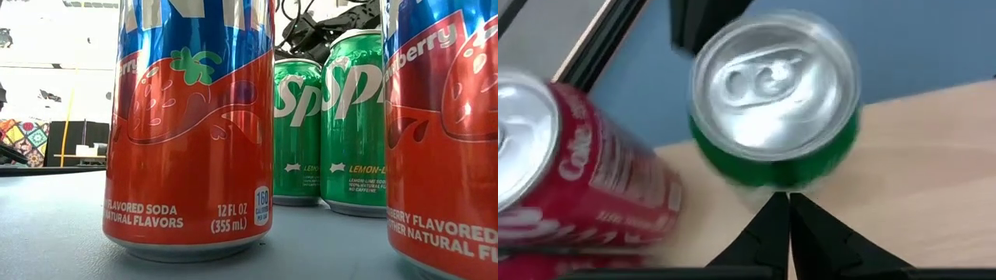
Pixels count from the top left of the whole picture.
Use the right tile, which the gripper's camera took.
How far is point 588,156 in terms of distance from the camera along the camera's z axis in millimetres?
109

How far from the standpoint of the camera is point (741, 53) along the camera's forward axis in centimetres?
10.1

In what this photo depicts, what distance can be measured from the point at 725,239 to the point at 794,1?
254mm

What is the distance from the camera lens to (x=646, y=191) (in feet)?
0.50

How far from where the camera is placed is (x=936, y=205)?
7.64 inches

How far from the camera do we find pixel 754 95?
0.10m

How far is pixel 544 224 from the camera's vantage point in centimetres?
10.5

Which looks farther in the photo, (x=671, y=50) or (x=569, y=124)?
(x=671, y=50)

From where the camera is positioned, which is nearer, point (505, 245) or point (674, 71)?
point (505, 245)

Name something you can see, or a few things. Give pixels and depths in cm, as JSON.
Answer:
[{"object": "green can", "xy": [775, 98], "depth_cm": 9.5}, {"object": "shelf", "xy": [928, 177], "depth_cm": 20.2}]

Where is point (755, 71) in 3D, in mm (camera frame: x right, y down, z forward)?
(3, -21, 98)

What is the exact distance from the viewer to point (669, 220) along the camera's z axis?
187 mm

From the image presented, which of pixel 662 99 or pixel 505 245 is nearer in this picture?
pixel 505 245

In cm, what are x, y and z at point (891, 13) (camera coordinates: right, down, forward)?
(14.5, -12.8, 30.9)

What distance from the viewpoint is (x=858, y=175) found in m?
0.21

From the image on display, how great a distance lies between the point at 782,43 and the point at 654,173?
0.326 feet

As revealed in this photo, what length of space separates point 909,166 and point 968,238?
5.6 cm

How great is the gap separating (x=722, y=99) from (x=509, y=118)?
0.229 ft
